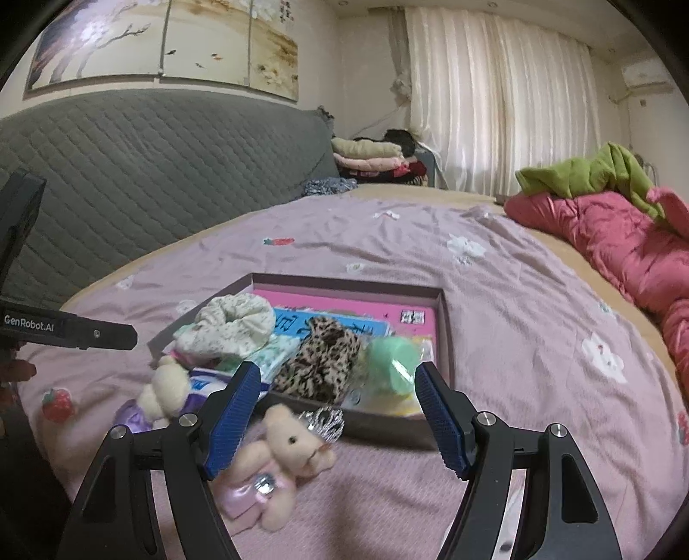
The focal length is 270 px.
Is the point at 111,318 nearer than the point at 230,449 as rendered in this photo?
No

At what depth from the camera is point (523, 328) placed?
0.281 meters

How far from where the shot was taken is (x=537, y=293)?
1.167 feet

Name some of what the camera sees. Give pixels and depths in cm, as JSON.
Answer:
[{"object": "small pink bear", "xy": [280, 461], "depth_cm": 13.9}, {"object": "grey quilted headboard", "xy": [150, 172], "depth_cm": 58.4}]

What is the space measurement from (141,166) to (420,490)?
0.914m

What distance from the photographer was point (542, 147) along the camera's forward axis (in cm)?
179.3

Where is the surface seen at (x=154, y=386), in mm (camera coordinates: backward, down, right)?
(-187, 82, -168)

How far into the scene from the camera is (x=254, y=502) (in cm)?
11.9

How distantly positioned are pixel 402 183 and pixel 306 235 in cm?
143.8

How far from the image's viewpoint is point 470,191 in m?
2.398

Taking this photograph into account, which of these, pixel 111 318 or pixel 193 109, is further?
pixel 193 109

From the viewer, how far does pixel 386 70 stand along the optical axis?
2.043 metres

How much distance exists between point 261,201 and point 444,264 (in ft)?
2.981

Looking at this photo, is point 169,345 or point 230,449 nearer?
point 230,449

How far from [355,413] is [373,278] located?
29.1 cm

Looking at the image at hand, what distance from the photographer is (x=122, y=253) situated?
1.762ft

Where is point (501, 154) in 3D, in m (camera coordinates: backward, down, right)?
(-2.030, -1.407, 1.608)

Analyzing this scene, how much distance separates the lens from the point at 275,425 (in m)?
0.155
